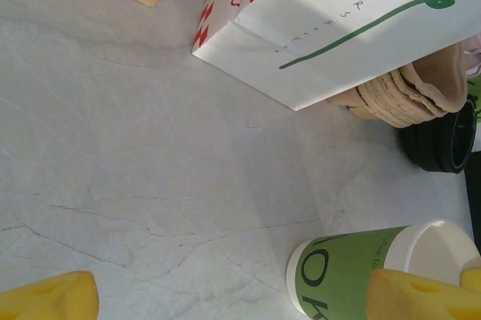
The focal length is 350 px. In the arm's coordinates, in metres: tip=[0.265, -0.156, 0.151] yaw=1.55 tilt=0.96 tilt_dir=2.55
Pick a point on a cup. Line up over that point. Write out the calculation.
Cup: pixel (350, 276)
Going straight down, the gripper lands at: (85, 278)
Error right in the picture ≈ 0.137 m
Error up in the picture ≈ -0.001 m
Picture right, in the arm's axes = (cos(yaw), sin(yaw)) = (cos(1.55), sin(1.55)) = (0.021, 1.000)
Picture up, in the arm's axes = (-sin(yaw), cos(yaw)) = (-1.000, 0.021)
Move = error right × picture right + error up × picture up = 0.137 × (0.021, 1.000) + (-0.001) × (-1.000, 0.021) = (0.004, 0.137) m
Target = tip + move = (0.265, -0.156) + (0.004, 0.137) = (0.269, -0.019) m
Distance to move = √(0.004² + 0.137²) = 0.137 m
Lined up to begin with (within 0.02 m)? 0.137 ≥ 0.02, so no
